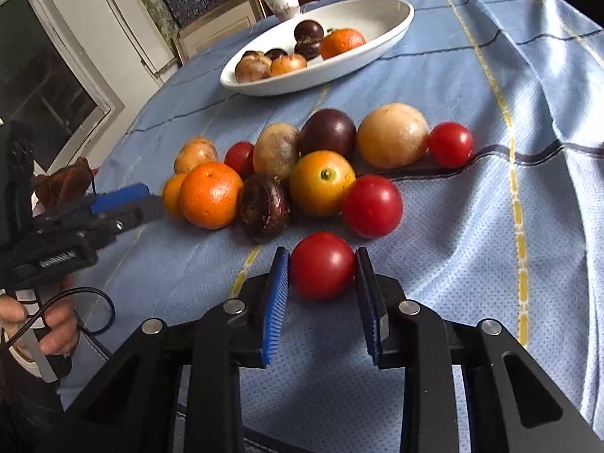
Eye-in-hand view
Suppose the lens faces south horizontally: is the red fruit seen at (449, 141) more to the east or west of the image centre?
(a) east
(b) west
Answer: (b)
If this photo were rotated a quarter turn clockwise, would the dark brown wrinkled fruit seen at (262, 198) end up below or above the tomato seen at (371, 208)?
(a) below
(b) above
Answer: (b)
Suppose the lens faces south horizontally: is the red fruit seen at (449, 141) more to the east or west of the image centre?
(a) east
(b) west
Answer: (b)
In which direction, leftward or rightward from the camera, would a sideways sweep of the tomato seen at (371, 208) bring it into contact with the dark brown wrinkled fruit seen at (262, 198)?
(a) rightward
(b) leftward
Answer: (b)
